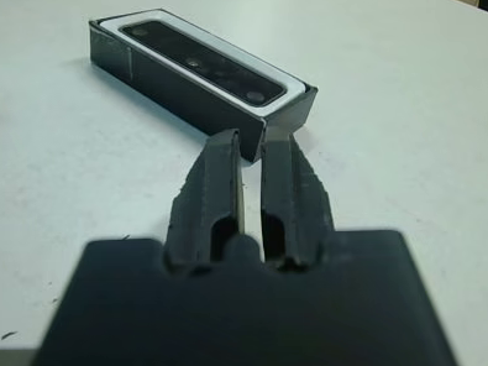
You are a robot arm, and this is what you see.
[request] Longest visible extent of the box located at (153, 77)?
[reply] 11.2cm
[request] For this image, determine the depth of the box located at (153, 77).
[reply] 16.7cm
